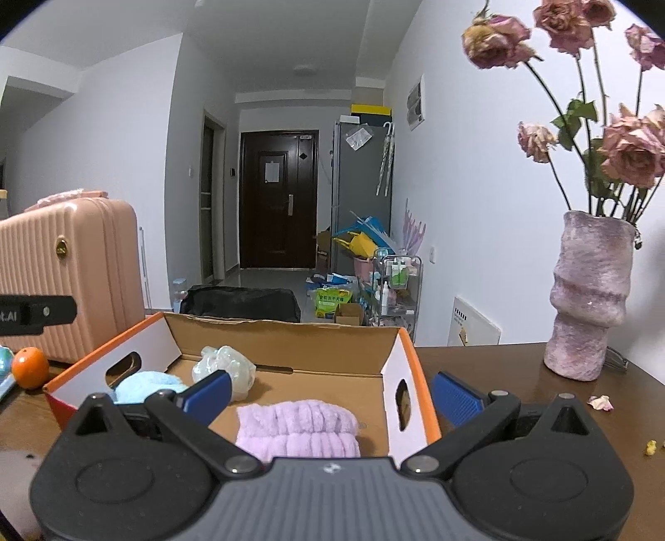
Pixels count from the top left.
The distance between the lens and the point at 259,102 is 3.77 m.
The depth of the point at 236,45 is 2.23 m.
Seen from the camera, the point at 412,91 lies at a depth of 1.82 m.
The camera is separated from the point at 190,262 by 2.96 m.
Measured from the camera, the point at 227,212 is 3.89 m away.
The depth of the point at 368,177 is 2.70 m.
